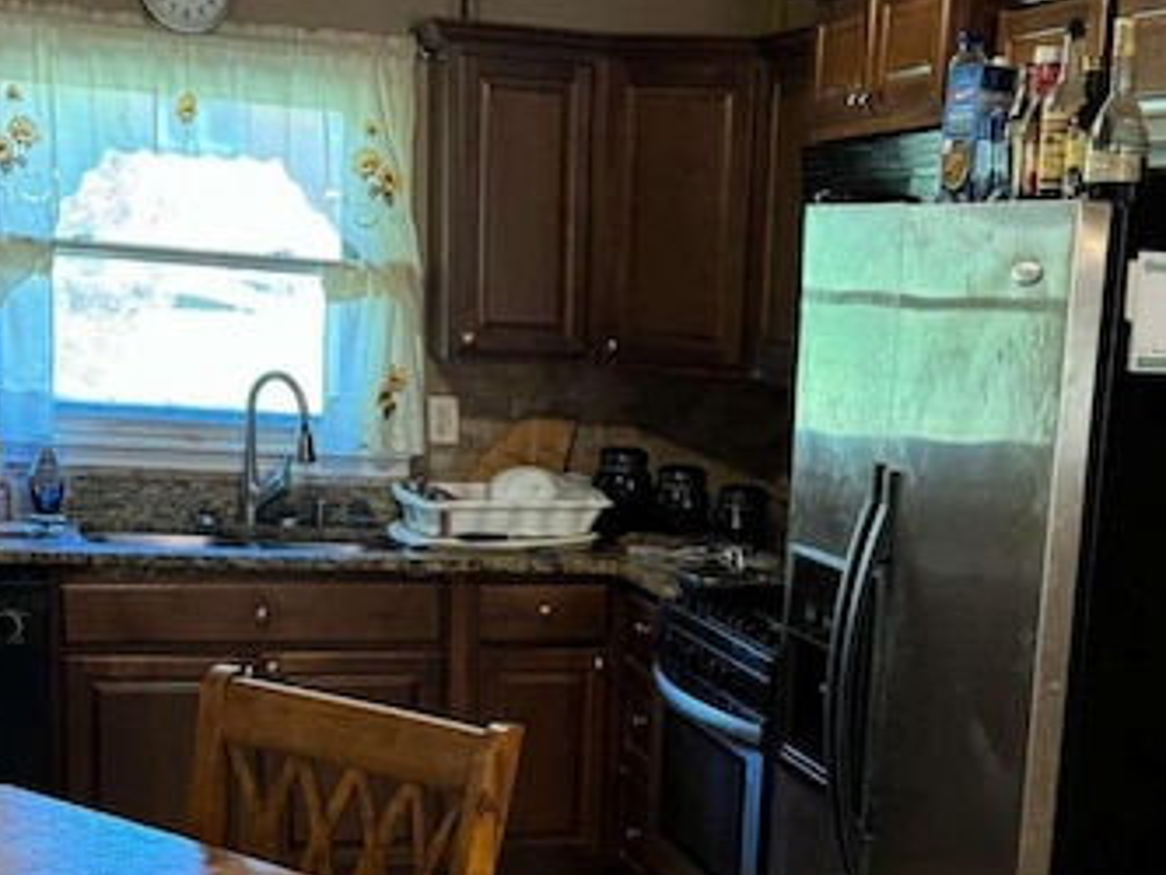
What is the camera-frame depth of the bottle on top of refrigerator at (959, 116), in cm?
304.7
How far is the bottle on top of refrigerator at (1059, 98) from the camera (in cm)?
283.6
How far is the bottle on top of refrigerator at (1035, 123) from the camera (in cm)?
287.7
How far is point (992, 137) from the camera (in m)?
2.984
